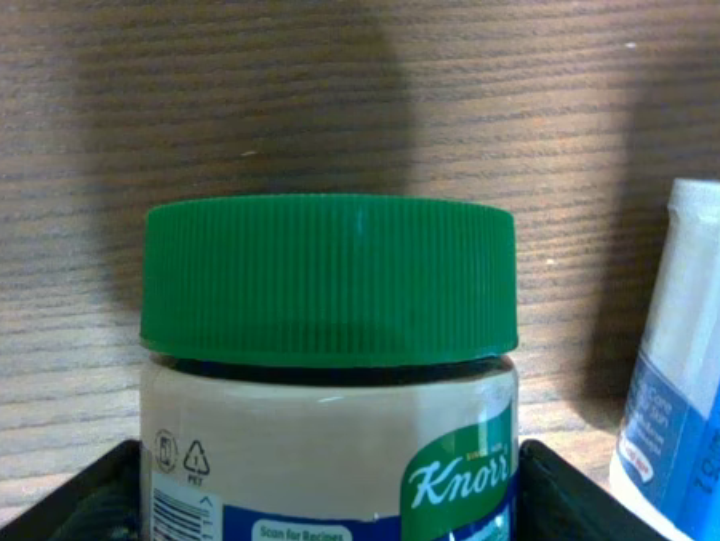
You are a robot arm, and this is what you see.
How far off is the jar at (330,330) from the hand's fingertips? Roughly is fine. It's 4 cm.
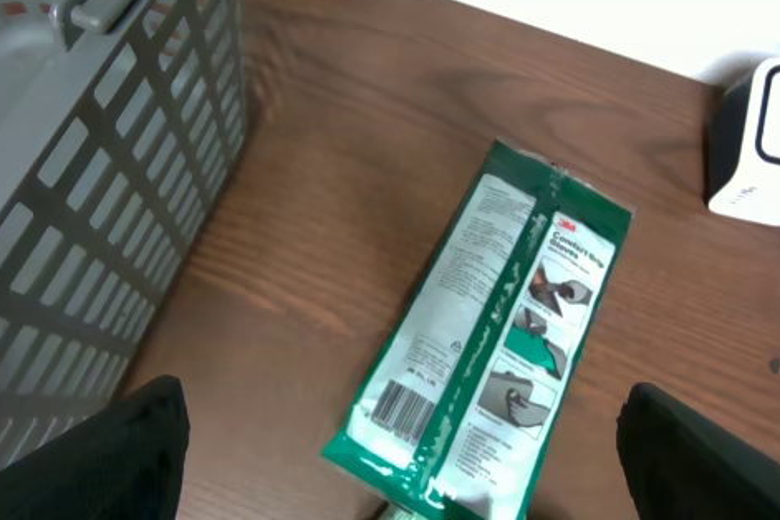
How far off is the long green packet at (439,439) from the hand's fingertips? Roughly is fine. It's 29 cm.
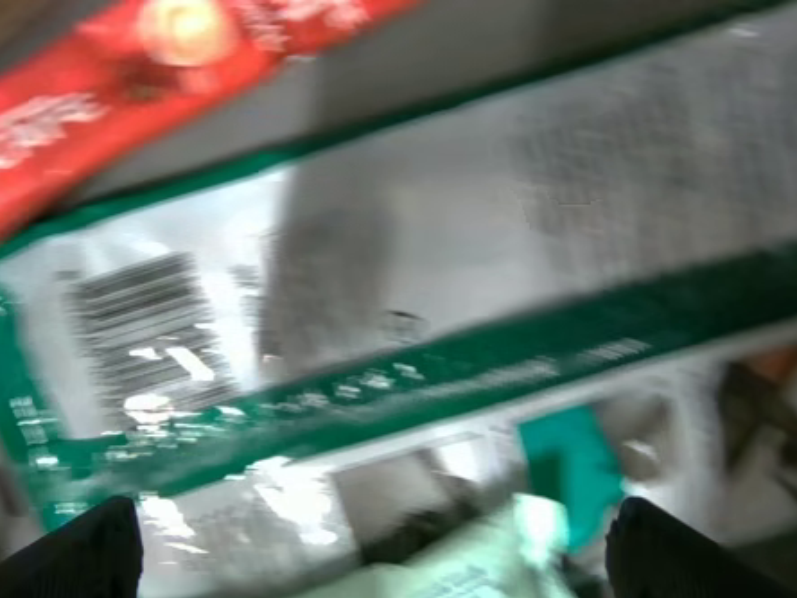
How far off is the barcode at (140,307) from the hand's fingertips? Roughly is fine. It's 8 cm.
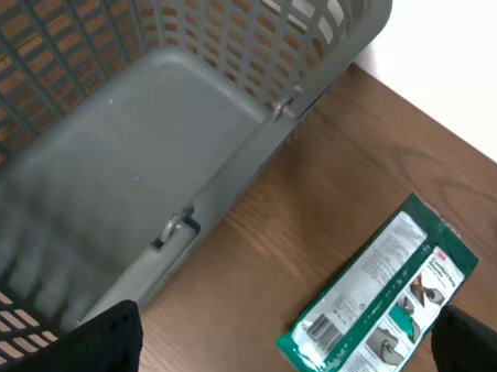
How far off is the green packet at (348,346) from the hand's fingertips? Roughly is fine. It's 36 cm.
